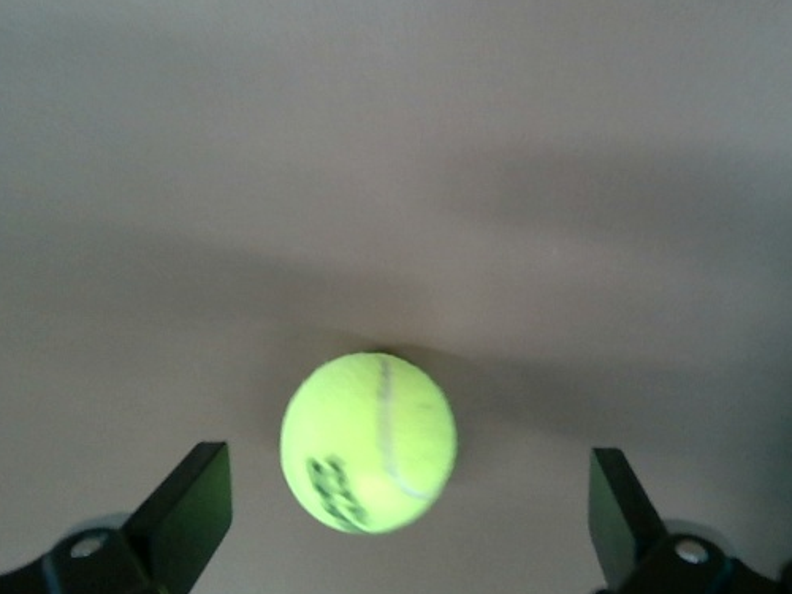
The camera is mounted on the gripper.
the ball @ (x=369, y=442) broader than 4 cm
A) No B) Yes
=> B) Yes
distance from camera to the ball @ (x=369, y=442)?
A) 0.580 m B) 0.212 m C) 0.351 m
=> B) 0.212 m
